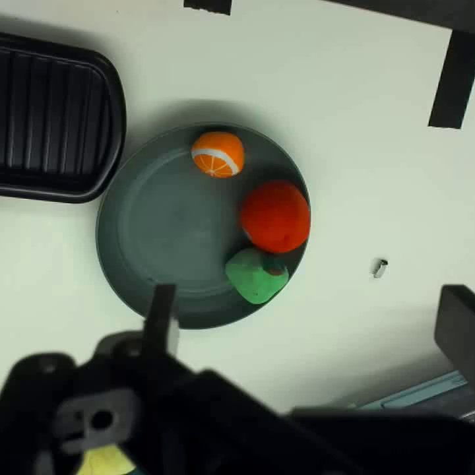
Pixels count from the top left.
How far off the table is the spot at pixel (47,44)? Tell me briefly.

The spot at pixel (47,44) is 1.9 centimeters above the table.

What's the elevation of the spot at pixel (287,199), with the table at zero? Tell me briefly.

Measured up from the table, the spot at pixel (287,199) is at 6.4 centimeters.

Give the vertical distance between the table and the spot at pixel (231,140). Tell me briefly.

Relative to the table, the height of the spot at pixel (231,140) is 4.9 centimeters.

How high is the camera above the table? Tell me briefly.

The camera is 52.5 centimeters above the table.

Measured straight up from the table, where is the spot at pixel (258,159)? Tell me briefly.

Measured up from the table, the spot at pixel (258,159) is at 2.0 centimeters.

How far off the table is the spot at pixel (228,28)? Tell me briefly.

Measured up from the table, the spot at pixel (228,28) is at 0.0 centimeters.

